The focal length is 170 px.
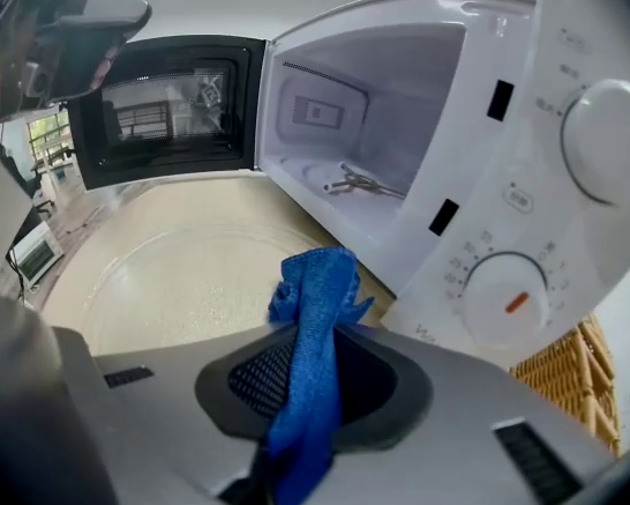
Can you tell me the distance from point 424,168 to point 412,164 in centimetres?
30.7

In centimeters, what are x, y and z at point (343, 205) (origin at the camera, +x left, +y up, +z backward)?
(-3.6, 5.9, -21.2)

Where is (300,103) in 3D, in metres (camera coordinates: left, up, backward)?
(0.029, 0.295, -0.276)

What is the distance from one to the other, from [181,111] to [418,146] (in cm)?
47.1

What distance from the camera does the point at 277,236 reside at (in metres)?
0.212

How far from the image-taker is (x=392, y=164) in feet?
1.210

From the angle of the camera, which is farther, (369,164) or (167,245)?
(369,164)

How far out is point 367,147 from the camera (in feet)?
1.332

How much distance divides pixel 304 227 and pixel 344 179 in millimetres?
135

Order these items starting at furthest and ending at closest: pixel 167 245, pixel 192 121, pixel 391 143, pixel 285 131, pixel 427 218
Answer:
1. pixel 391 143
2. pixel 285 131
3. pixel 192 121
4. pixel 167 245
5. pixel 427 218

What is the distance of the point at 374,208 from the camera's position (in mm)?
234

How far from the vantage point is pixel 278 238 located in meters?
0.210

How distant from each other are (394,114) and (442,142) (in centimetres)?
35.1

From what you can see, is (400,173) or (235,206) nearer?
(235,206)

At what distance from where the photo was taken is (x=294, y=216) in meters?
0.250

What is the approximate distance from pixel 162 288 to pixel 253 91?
32.3cm

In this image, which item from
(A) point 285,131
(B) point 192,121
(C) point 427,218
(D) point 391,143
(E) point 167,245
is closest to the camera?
(C) point 427,218

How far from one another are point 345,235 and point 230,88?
0.312 meters

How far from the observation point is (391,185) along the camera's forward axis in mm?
338

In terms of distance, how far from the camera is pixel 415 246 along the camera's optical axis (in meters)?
0.121

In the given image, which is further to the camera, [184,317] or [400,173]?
[400,173]

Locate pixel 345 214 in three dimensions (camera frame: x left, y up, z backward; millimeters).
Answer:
(-34, 42, -189)

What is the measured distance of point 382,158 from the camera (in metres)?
0.385
